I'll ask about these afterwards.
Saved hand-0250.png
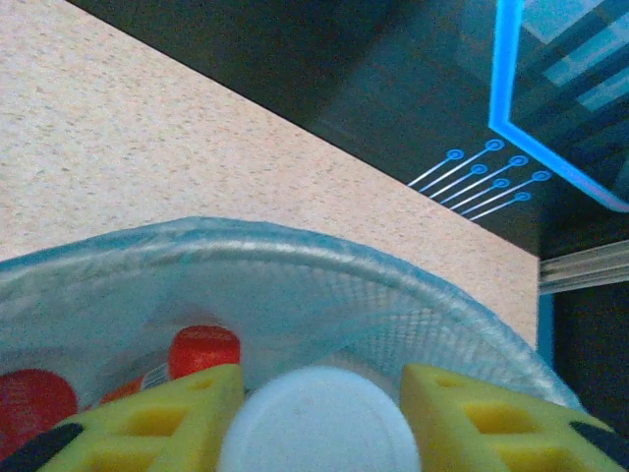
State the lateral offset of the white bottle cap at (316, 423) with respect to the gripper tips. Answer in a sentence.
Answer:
The left-right offset of the white bottle cap at (316, 423) with respect to the end effector is 0.001m to the left.
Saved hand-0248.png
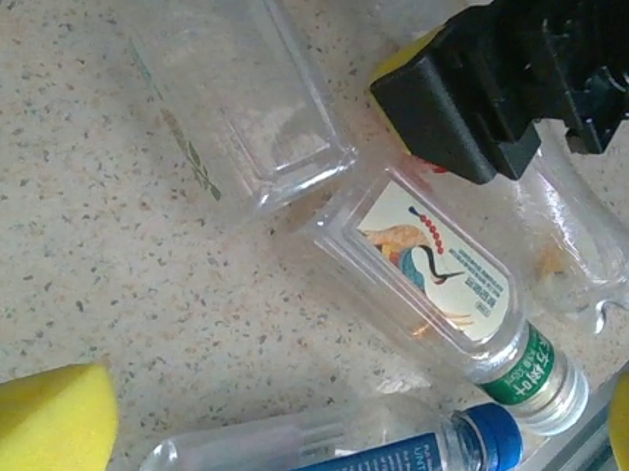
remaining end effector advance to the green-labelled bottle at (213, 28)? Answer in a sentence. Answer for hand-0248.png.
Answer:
Projected onto the approach axis, the distance from the fingertips to the green-labelled bottle at (213, 28) comes to 0.146m.
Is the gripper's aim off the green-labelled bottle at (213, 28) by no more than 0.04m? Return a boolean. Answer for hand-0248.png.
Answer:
False
